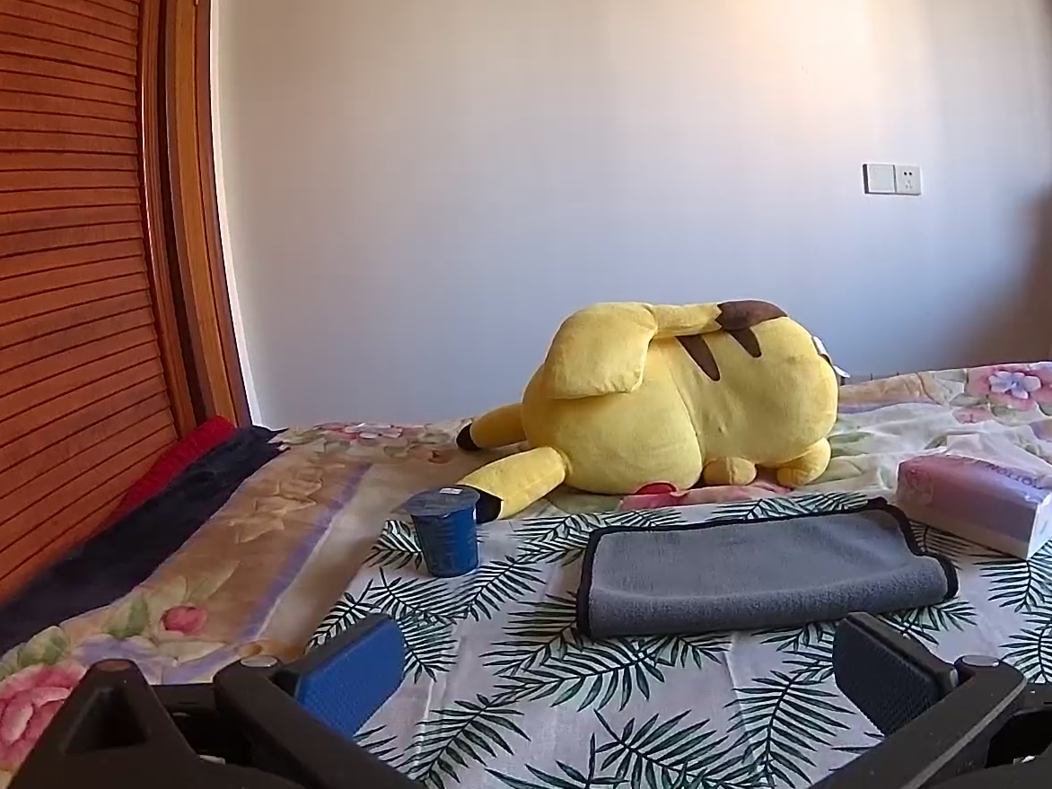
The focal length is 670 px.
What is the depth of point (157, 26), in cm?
62.6
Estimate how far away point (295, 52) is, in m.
1.45
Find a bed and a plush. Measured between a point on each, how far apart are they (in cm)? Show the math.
Bed: pixel (618, 732), depth ≈ 37.8 cm
Plush: pixel (680, 404), depth ≈ 76.3 cm
Gap in the image plane ≈ 23.9 cm
Depth gap = 76.3 − 37.8 = 38.5 cm
Distance = √(gap in the image plane² + depth gap²) = √(23.9² + 38.5²) = 45.3 cm
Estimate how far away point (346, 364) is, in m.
1.78
